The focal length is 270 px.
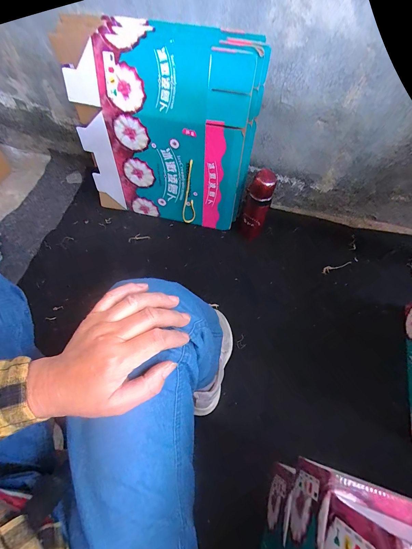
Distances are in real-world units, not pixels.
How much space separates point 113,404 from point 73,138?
3.296 ft

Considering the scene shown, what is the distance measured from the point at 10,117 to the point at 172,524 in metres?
1.214

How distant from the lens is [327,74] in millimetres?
555

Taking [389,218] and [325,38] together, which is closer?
[325,38]

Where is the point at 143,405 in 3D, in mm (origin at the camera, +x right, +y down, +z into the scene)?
(-58, 122, 249)

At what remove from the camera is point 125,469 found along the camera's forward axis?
0.243 m

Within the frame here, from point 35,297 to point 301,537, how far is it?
81.5cm

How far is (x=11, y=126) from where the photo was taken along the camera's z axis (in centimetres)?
96.9

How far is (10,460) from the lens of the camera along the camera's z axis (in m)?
0.353

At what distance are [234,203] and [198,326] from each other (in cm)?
60.1

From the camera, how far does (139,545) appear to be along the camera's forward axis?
9.68 inches

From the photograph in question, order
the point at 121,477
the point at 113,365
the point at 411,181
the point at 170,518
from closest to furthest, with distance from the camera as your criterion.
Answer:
the point at 113,365 < the point at 121,477 < the point at 170,518 < the point at 411,181

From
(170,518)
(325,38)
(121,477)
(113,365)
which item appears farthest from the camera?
(325,38)

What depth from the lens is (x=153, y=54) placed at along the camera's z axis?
21.70 inches

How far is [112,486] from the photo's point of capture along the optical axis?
241 millimetres

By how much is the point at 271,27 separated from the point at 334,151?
326 mm

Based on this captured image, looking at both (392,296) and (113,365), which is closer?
(113,365)

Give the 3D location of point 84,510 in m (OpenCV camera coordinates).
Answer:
(-0.111, 0.216, 0.245)

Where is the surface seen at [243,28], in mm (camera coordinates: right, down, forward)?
(74, -489, 533)

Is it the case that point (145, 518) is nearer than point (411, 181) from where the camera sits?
Yes

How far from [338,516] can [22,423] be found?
360 millimetres

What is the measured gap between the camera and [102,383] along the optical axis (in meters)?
0.214

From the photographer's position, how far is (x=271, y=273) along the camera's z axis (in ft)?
2.742
